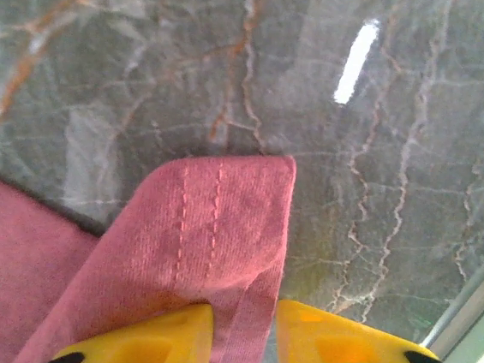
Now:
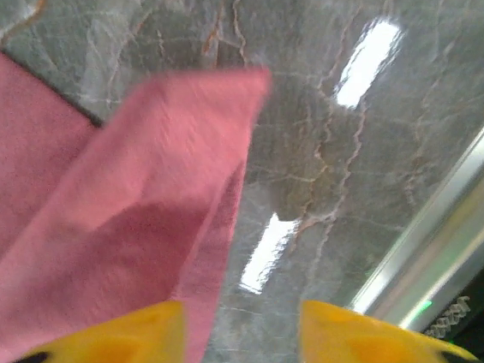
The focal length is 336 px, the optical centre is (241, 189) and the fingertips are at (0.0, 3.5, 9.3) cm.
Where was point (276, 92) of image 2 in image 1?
[300, 175]
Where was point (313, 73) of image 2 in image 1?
[343, 149]
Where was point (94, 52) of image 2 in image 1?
[77, 150]
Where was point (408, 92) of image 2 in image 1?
[455, 160]
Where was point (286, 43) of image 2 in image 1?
[310, 120]
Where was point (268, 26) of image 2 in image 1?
[287, 104]
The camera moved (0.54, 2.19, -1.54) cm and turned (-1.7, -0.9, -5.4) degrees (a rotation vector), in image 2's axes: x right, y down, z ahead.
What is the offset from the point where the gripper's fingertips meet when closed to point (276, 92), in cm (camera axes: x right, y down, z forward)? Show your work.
Same point in image 1: (300, 175)
Lens distortion: small
Corrected for the turn = (300, 175) rotated by (1.7, 0.9, 5.4) degrees = (307, 171)
Parallax in y = 171 - 92 = 79 px
Pixels from centre = 171 - 189 = -18 px
Depth = (focal length * move down - pixels from centre * move ahead) / parallax = (336 * 2.19 - (-18) * (-1.54)) / 79 = (735.84 - 27.72) / 79 = 708.12 / 79 = 9.0 cm
Right of the camera = (x - centre x) * depth / focal length = (276 - 241) * 9.0 / 336 = 0.9 cm
Down from the camera = (y - centre y) * depth / focal length = (92 - 189) * 9.0 / 336 = -2.6 cm
Offset = (right, down, depth) - fingertips = (0.9, -2.6, 9.0) - (0.0, 3.5, 9.3) = (0.9, -6.1, -0.3) cm
Between the fingers? no
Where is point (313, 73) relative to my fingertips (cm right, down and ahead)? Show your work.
Same point in image 1: (343, 149)
Lens distortion: small
Corrected for the turn = (343, 149) rotated by (1.7, 0.9, 5.4) degrees = (353, 149)
Parallax in y = 149 - 73 = 76 px
Pixels from centre = 149 - 189 = -40 px
Depth = (focal length * move down - pixels from centre * move ahead) / parallax = (336 * 2.19 - (-40) * (-1.54)) / 76 = (735.84 - 61.6) / 76 = 674.24 / 76 = 8.9 cm
Right of the camera = (x - centre x) * depth / focal length = (313 - 241) * 8.9 / 336 = 1.9 cm
Down from the camera = (y - centre y) * depth / focal length = (73 - 189) * 8.9 / 336 = -3.1 cm
Offset = (right, down, depth) - fingertips = (1.9, -3.1, 8.9) - (0.0, 3.5, 9.3) = (1.9, -6.6, -0.4) cm
Between the fingers? no
